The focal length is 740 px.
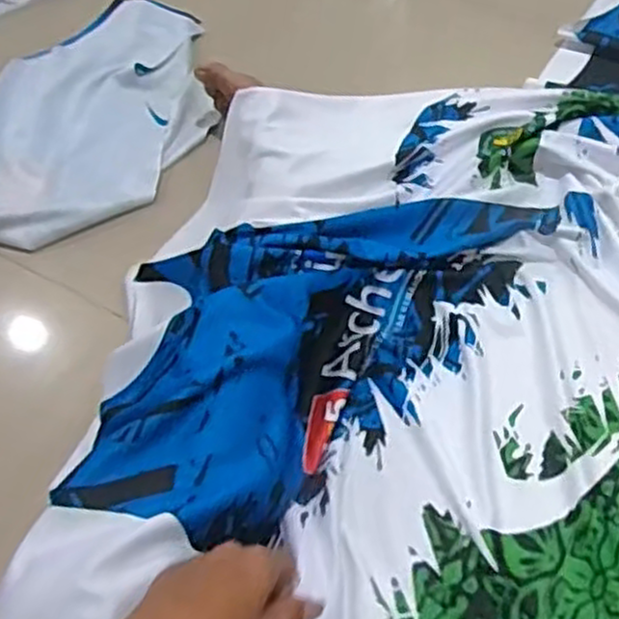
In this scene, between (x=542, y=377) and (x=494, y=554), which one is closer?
(x=494, y=554)

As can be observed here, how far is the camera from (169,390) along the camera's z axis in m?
0.637

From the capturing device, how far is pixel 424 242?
74.5cm

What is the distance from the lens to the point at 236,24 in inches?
59.66

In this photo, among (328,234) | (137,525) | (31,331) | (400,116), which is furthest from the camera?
(31,331)

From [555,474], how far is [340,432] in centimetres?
18.4

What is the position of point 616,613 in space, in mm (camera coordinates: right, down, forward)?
(226, 223, 546)

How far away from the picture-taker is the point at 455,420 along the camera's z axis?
0.651 metres

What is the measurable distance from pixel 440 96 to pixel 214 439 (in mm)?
478

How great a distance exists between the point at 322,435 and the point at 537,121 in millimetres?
418

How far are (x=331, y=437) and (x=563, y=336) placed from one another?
0.228 metres

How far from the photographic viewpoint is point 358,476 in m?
0.643

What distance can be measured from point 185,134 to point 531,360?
513mm

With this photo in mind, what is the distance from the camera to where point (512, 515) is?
601mm

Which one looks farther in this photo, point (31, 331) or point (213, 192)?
point (31, 331)

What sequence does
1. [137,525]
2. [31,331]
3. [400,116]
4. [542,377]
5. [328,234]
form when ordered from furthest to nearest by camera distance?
[31,331]
[400,116]
[328,234]
[542,377]
[137,525]

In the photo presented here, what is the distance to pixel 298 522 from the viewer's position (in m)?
0.628

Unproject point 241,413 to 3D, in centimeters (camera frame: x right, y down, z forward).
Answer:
(-5.1, 8.1, 63.3)

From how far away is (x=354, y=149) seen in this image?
798mm

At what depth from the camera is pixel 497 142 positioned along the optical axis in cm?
78.6

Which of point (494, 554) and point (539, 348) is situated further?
point (539, 348)

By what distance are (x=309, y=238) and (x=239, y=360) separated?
0.465ft

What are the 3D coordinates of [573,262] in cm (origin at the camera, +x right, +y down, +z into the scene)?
(25.9, -4.4, 70.2)
